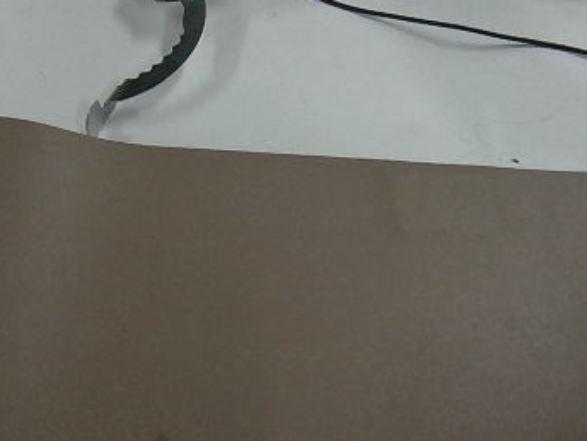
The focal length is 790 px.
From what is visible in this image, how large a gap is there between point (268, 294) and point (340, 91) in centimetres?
22.9

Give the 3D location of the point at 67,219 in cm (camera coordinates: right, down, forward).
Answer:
(-8.2, 0.0, 28.8)

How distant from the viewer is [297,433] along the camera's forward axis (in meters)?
0.26

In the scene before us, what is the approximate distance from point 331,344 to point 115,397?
74mm

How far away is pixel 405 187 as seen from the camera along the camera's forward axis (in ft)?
1.04

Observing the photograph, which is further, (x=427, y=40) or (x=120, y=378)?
(x=427, y=40)

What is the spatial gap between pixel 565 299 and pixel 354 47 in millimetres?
258

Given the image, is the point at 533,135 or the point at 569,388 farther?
the point at 533,135

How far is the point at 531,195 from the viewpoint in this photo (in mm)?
321

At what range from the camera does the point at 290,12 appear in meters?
0.51

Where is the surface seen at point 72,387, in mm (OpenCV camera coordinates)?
(-70, 53, 255)

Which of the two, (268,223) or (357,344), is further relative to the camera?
(268,223)

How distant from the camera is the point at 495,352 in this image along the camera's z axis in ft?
0.92

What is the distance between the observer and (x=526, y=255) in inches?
12.02

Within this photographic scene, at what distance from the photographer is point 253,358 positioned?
0.880ft

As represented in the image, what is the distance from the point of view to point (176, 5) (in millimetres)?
500

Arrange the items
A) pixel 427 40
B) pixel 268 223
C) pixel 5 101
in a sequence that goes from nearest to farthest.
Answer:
pixel 268 223, pixel 5 101, pixel 427 40

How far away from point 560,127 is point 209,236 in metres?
0.28

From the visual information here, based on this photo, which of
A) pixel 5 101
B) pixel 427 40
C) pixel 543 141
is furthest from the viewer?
pixel 427 40

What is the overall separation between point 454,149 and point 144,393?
274 mm

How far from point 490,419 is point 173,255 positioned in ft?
0.40

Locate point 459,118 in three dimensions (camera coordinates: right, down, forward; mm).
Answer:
(101, -62, 483)

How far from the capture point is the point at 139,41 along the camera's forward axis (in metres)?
0.48
